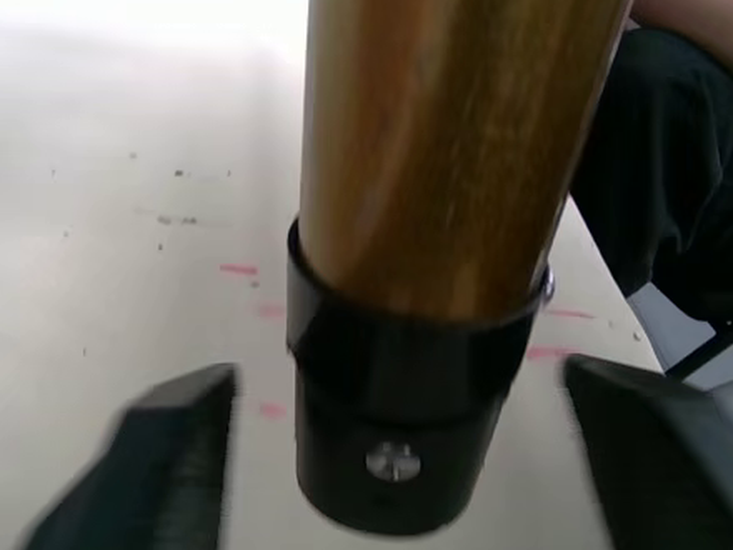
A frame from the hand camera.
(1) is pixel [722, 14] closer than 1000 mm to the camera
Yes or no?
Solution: yes
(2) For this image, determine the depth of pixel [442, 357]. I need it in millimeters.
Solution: 69
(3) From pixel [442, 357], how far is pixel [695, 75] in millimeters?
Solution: 696
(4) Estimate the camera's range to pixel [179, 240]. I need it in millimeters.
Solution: 207
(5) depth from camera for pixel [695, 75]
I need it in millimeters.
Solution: 658
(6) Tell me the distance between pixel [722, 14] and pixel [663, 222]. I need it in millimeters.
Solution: 209
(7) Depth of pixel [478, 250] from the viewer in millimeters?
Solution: 65
